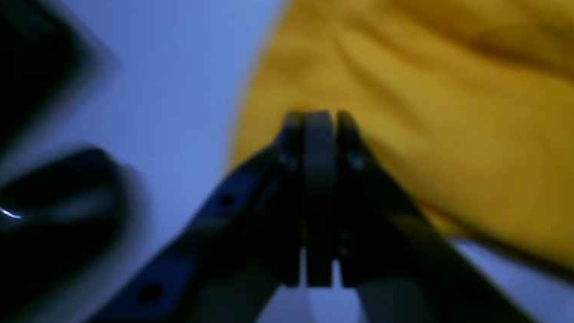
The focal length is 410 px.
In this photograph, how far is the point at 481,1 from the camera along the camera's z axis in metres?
0.187

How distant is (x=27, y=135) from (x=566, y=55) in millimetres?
319

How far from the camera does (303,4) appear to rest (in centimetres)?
23.7

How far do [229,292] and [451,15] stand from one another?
174mm

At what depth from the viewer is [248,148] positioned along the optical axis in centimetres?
21.1

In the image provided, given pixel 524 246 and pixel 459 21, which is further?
pixel 459 21

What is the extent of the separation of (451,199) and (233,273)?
0.368ft

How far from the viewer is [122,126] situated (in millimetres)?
257

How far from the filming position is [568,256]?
13.6 cm

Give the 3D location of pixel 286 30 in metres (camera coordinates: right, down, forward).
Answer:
(0.000, -0.074, 0.234)

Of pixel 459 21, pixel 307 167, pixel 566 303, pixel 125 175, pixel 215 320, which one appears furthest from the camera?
pixel 125 175

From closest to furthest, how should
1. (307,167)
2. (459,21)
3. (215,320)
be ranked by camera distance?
(215,320)
(307,167)
(459,21)

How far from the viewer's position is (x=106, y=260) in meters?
0.222

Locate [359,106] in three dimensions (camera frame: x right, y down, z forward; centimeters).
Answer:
(3.5, -2.6, 19.4)

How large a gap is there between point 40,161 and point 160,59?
101mm

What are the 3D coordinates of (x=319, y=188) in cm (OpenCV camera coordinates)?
(0.8, 0.6, 9.4)

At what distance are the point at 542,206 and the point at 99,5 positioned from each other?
325 mm

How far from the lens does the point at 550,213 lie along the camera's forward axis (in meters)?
0.144

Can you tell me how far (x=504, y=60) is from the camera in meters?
0.174

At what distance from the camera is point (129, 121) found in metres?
0.257

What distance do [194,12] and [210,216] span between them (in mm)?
227

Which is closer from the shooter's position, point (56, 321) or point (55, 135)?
point (56, 321)
